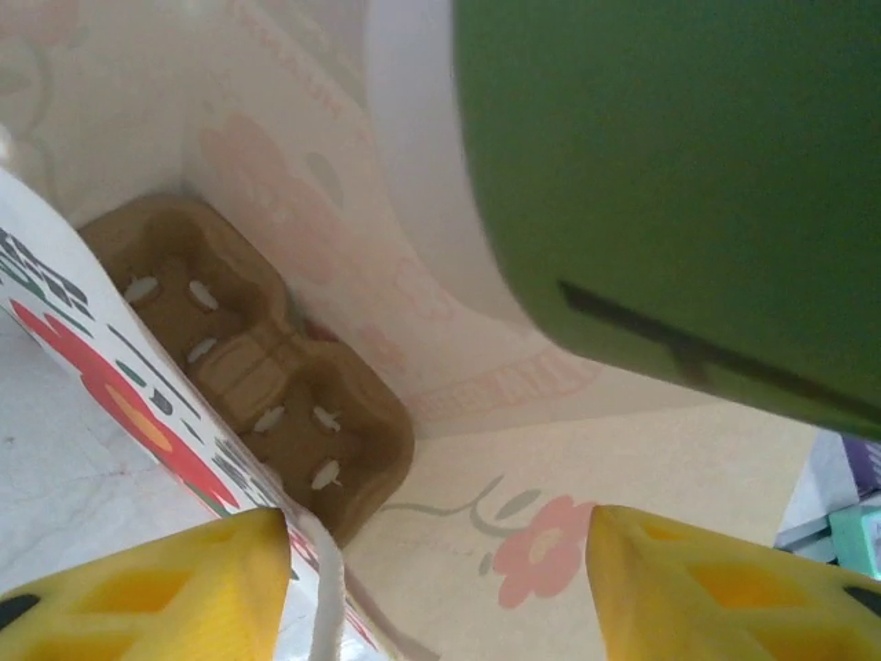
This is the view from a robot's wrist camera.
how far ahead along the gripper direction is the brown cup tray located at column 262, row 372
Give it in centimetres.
approx. 20.0 centimetres
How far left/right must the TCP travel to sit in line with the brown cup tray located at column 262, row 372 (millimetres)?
98 millimetres to the left
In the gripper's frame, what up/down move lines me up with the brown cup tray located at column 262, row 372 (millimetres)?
84 millimetres down
